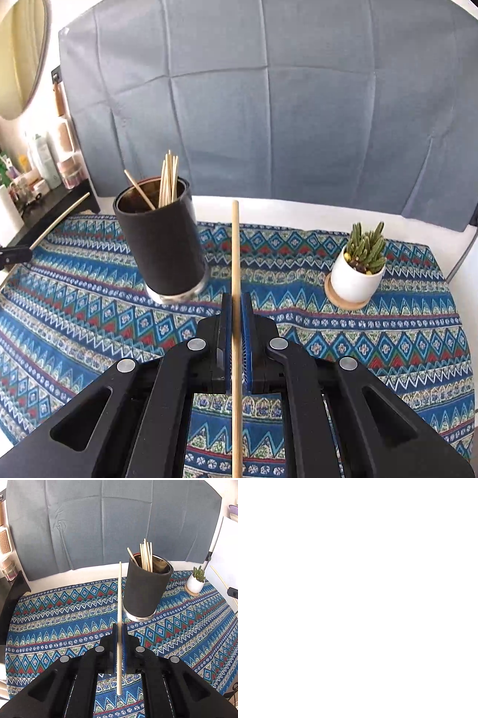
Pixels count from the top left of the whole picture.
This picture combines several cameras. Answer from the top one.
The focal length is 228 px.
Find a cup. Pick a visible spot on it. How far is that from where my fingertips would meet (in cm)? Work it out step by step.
Where the fingertips would meet: at (232, 306), depth ≈ 12.9 cm
Cup: at (163, 238), depth ≈ 27.2 cm
Ahead = object depth − fingertip depth = 27.2 − 12.9 = 14.3 cm
Right of the fingertips ≈ -8.3 cm
Down from the fingertips ≈ -4.3 cm
Straight-line distance = √(ahead² + right² + down²) = √(14.3² + (-8.3)² + (-4.3)²) = 17.1 cm
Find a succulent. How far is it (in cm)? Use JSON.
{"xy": [360, 264], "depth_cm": 27.7}
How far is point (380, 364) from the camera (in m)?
0.227
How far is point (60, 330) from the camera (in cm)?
29.6
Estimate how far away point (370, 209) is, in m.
0.467
